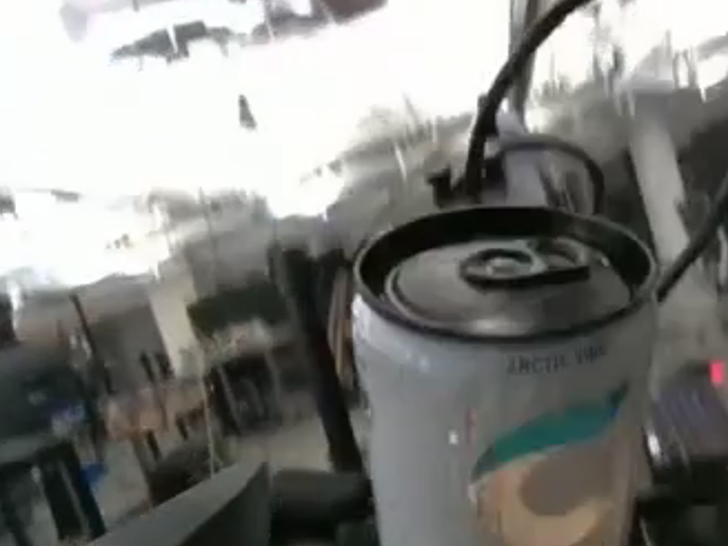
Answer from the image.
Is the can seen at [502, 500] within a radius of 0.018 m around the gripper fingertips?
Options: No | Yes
No
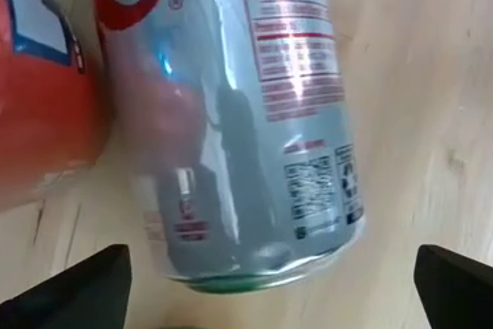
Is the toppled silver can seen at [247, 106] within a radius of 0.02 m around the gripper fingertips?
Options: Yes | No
No
